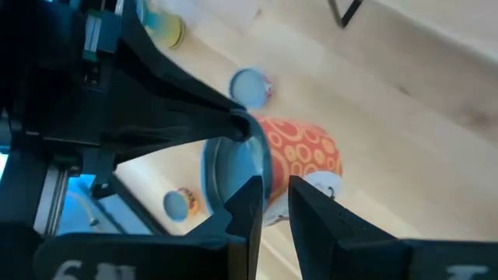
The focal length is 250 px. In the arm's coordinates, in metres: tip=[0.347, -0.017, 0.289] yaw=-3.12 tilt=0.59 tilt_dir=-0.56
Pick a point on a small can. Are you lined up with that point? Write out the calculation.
Small can: at (180, 203)
Going straight down, the gripper lands at: (278, 184)
Gap right in the picture ≈ -0.311 m
Gap up in the picture ≈ -0.113 m
Picture right, in the arm's axes = (cos(yaw), sin(yaw)) = (cos(-3.12), sin(-3.12)) = (-1.000, -0.022)
Picture up, in the arm's axes = (-sin(yaw), cos(yaw)) = (0.022, -1.000)
Move = gap right × picture right + gap up × picture up = -0.311 × (-1.000, -0.022) + (-0.113) × (0.022, -1.000) = (0.309, 0.120) m
Target = tip + move = (0.347, -0.017) + (0.309, 0.120) = (0.656, 0.103) m
Distance to move = √(0.309² + 0.120²) = 0.331 m
Lined up (within 0.02 m)? 0.331 ≥ 0.02, so no
